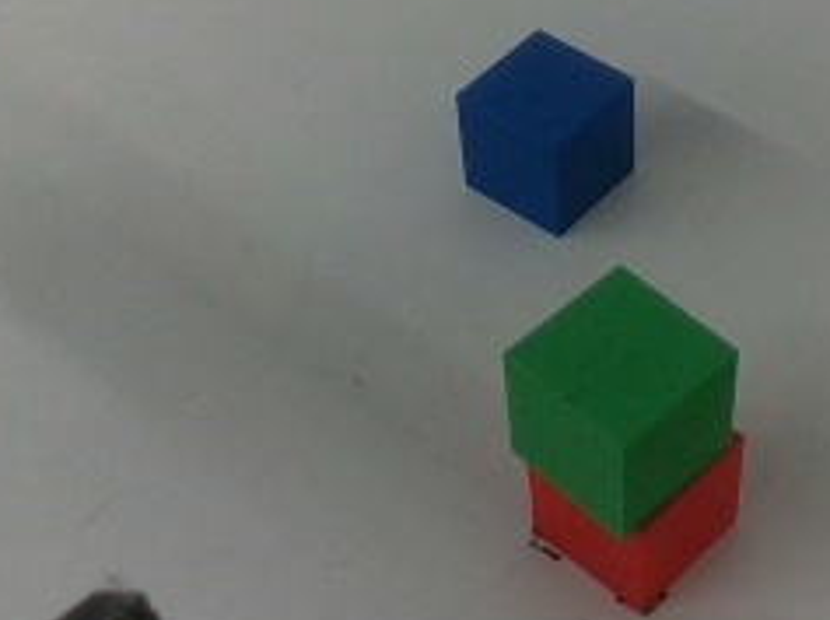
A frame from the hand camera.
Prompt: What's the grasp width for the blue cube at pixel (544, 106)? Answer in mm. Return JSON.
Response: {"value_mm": 70}

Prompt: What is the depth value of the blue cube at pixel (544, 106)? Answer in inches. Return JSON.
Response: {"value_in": 23.4}

